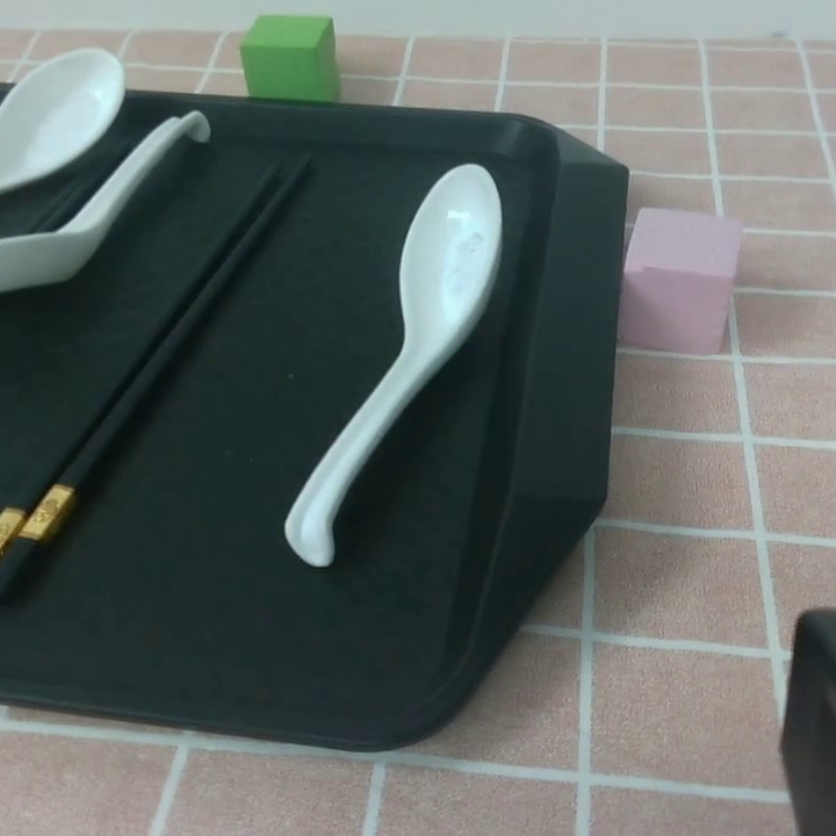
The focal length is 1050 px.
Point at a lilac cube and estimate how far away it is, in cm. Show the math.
Location: (680, 280)
Edges: (669, 351), (688, 212)
Apparent span = √((688 - 669)² + (351 - 212)²) = 140 px
Physical span ≈ 5.1 cm
Depth = focal length · physical span / apparent span = 1050 · 5.1 / 140 = 38.2 cm
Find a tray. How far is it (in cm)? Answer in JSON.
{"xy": [202, 582], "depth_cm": 30.3}
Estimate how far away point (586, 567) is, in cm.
30.6
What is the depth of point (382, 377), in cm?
36.5
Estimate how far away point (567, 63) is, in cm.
54.9
